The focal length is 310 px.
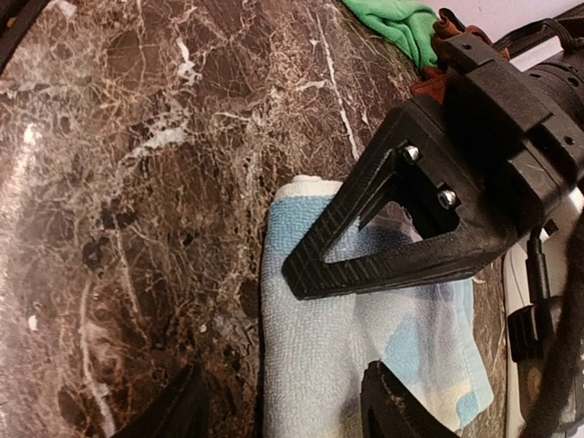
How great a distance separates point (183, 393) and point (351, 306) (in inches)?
3.01

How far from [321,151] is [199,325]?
0.119m

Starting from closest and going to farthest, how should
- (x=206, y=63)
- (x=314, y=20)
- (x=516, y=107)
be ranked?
(x=516, y=107) → (x=206, y=63) → (x=314, y=20)

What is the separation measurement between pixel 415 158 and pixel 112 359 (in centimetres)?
12.6

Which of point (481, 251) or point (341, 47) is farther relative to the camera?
point (341, 47)

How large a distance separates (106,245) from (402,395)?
0.348 ft

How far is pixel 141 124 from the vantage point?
119 millimetres

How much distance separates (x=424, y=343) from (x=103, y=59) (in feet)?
0.748

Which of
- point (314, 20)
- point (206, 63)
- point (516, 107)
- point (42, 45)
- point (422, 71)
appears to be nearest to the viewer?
point (516, 107)

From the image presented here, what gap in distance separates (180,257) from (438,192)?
0.096m

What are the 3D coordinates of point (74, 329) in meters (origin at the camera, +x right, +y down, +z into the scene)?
(-0.070, 0.037, 0.085)

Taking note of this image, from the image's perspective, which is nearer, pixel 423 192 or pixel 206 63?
pixel 423 192

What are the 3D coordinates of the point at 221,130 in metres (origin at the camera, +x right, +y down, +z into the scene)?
(-0.029, -0.042, 0.142)

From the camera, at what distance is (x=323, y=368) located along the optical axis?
0.358 feet

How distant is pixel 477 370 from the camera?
0.171 meters

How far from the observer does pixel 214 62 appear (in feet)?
0.495

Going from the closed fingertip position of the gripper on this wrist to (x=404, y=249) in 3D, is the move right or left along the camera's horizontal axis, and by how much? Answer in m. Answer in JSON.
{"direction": "right", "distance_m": 0.038}

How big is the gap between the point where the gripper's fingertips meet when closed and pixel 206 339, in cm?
3.6

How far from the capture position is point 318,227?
0.370 feet

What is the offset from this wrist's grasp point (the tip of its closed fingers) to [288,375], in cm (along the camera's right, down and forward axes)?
(0.2, 0.6, 1.3)

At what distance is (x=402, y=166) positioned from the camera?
10.9 cm

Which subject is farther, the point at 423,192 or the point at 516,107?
the point at 423,192

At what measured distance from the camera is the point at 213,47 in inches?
6.01

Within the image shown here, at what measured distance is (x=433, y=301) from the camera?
17.7 centimetres

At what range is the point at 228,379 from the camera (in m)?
0.112

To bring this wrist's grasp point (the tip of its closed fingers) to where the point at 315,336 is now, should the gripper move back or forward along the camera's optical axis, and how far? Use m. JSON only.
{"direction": "forward", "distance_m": 0.019}

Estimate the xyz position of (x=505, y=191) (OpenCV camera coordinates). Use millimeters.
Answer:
(66, -9, 77)
